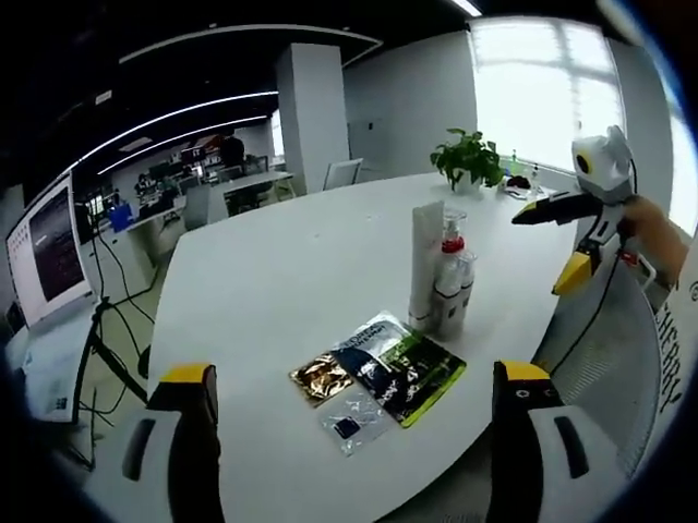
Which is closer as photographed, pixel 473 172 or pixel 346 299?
pixel 346 299

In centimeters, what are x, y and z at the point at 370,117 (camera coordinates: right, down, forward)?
(24.9, -221.5, 306.4)

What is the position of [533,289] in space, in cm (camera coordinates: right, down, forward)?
(36.2, 5.8, 35.8)

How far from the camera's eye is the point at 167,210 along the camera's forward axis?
1699 millimetres

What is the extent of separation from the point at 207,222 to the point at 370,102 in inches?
114.23

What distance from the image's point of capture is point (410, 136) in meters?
2.71

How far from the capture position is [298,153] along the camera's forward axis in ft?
8.64

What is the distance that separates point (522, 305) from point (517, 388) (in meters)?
0.35

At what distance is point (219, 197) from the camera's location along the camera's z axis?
1.94 m

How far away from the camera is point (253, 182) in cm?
231.7

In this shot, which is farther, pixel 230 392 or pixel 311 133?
pixel 311 133

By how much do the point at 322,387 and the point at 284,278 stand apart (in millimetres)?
281

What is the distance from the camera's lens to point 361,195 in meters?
1.08

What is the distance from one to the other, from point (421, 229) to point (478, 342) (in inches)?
7.52

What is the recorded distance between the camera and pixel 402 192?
107.6 cm

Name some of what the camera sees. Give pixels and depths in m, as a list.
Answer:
- round white worktop (284, 272): 0.499 m
- potted plant (469, 158): 0.885 m

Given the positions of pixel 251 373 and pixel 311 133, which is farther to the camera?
pixel 311 133

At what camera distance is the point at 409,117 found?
2.58 m
